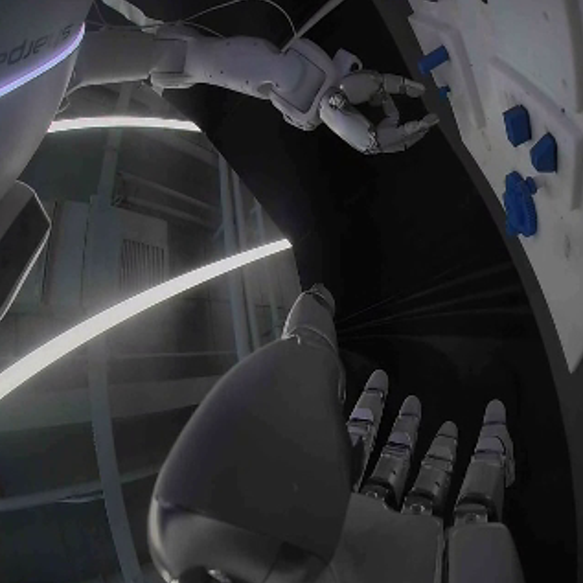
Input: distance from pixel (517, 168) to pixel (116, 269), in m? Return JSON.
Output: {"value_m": 2.818}
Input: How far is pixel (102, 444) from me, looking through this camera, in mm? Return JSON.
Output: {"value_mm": 1571}
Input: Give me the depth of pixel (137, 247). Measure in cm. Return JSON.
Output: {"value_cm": 242.0}
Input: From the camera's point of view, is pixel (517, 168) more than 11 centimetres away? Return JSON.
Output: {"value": true}
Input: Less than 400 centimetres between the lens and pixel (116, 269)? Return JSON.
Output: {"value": true}
